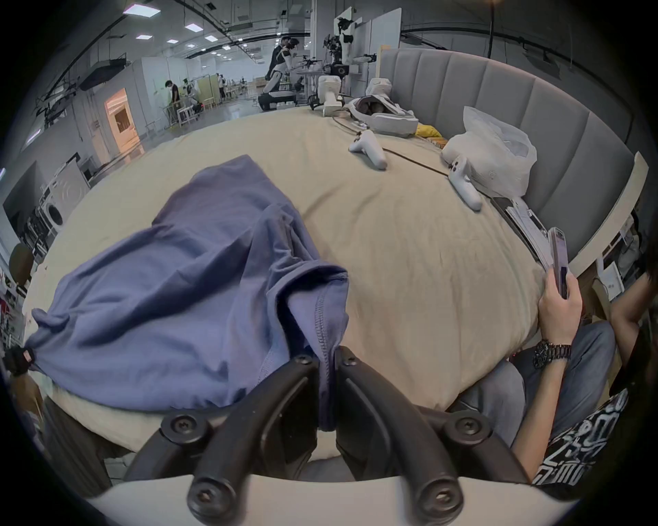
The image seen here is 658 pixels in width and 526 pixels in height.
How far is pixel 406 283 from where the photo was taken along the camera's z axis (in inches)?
7.31

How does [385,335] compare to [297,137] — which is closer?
[385,335]

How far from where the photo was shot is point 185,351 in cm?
12.6

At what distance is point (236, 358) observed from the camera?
0.121m

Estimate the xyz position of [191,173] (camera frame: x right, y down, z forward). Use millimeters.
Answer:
(-302, -196, 325)

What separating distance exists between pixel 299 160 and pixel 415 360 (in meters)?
0.361

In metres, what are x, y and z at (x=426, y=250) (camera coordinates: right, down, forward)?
(0.115, -0.015, 0.212)

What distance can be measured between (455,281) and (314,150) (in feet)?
1.165

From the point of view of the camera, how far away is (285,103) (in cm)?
242.3

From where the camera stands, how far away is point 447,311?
168mm

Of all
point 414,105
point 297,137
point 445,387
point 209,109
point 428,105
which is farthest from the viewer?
point 209,109

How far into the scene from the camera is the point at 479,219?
0.258 metres

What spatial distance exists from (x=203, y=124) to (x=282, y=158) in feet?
14.921

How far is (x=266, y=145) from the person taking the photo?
1.284 ft

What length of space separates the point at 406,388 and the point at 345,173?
31.2cm

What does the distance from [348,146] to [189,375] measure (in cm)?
47.2

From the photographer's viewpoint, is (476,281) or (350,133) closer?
(476,281)

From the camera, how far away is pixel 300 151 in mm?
361

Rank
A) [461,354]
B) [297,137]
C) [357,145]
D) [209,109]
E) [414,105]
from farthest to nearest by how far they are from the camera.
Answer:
[209,109]
[414,105]
[297,137]
[357,145]
[461,354]

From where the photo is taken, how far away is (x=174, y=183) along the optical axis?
1.006 ft

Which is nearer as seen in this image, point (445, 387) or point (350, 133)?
point (445, 387)

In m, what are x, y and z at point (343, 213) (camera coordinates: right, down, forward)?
(0.018, -0.063, 0.243)

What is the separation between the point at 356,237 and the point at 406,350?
0.131 m
